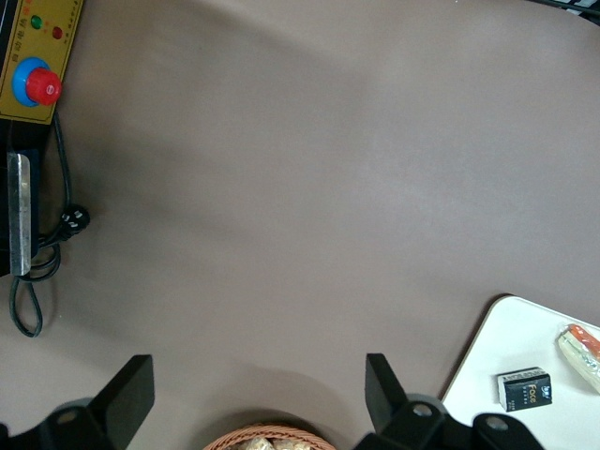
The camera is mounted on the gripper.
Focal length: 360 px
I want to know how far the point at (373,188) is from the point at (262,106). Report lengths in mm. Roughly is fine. 192
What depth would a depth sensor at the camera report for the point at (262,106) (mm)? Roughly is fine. 498
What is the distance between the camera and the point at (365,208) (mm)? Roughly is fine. 517
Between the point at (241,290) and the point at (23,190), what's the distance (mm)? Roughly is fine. 305
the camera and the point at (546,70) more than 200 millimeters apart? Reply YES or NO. YES.
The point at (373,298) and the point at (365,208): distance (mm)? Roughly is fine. 134
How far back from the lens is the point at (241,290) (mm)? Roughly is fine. 542
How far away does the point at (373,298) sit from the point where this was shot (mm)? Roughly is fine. 538
